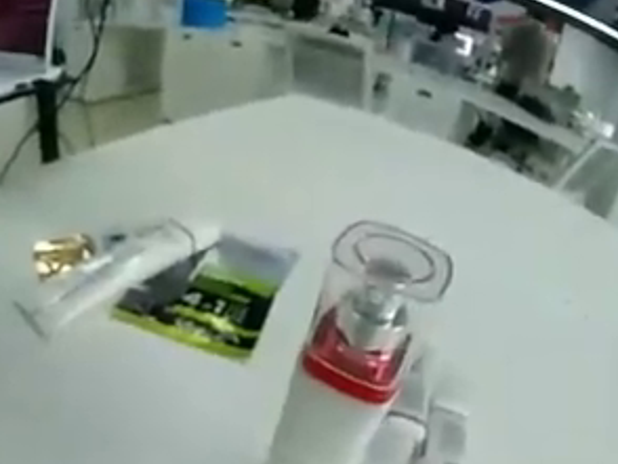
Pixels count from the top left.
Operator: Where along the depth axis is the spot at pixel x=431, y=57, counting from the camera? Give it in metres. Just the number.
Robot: 4.037
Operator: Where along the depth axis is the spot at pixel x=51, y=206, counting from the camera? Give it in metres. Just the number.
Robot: 0.446
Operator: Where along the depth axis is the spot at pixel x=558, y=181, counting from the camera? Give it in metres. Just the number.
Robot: 1.600
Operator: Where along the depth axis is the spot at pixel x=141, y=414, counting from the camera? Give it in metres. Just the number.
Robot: 0.248
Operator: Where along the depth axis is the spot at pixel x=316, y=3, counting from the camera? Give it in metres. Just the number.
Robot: 4.340
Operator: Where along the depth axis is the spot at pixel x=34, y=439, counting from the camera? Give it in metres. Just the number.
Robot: 0.208
